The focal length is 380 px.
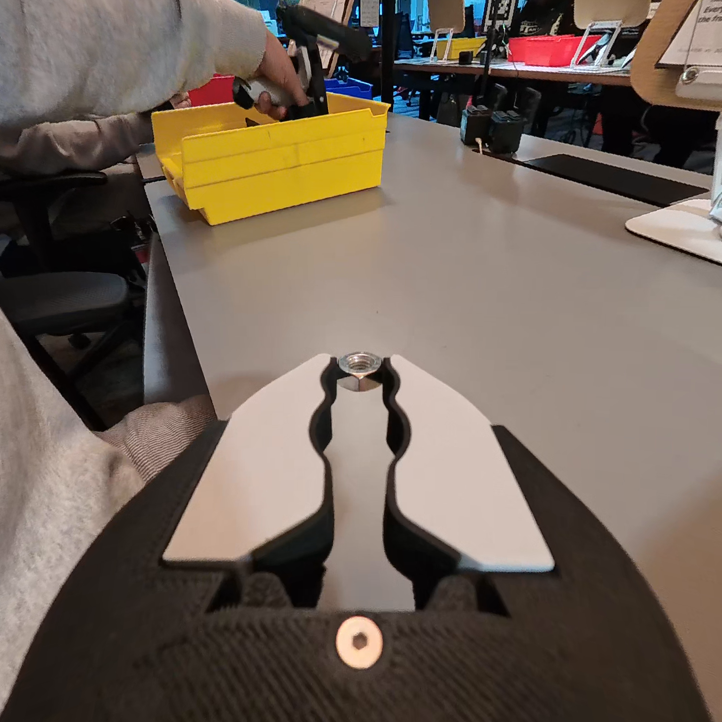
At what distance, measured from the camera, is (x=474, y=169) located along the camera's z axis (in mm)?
663

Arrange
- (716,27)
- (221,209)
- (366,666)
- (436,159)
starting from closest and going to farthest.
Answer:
(366,666) → (716,27) → (221,209) → (436,159)

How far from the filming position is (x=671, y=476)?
0.201 m

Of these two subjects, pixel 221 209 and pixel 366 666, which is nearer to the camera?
pixel 366 666

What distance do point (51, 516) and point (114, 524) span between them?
0.188 metres

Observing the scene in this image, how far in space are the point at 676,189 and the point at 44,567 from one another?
776 mm

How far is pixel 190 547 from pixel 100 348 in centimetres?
156.0

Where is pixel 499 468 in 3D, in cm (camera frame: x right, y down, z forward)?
(3.1, 2.4, 8.2)

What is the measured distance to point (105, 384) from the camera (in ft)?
4.454

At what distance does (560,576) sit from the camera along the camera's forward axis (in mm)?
61

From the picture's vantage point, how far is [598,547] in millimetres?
66

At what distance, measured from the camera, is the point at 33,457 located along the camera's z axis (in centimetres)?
20.7

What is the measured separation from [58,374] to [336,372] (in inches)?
40.99

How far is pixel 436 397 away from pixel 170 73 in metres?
0.497

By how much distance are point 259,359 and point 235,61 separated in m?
0.415

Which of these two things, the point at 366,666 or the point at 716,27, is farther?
the point at 716,27

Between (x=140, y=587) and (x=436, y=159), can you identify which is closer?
(x=140, y=587)

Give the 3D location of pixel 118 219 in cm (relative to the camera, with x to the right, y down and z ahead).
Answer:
(-60.2, -34.7, 96.3)

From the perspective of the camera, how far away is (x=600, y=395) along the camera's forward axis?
0.818 ft

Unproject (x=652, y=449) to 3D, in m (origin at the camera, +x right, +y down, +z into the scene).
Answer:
(0.168, 0.052, 0.215)

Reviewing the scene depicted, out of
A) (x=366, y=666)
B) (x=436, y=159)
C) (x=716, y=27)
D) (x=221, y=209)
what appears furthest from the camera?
(x=436, y=159)

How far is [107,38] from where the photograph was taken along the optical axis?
359 millimetres

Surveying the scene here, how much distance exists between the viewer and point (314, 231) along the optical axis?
1.584 ft
